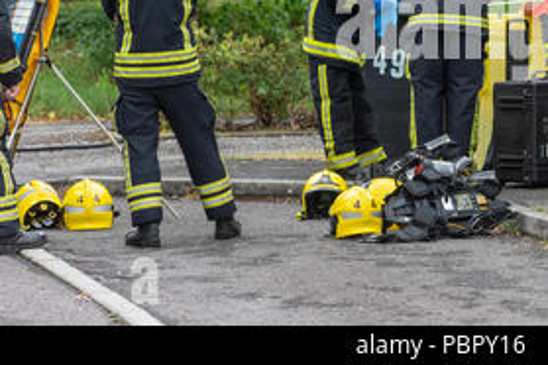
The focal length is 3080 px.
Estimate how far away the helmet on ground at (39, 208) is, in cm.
1876.6
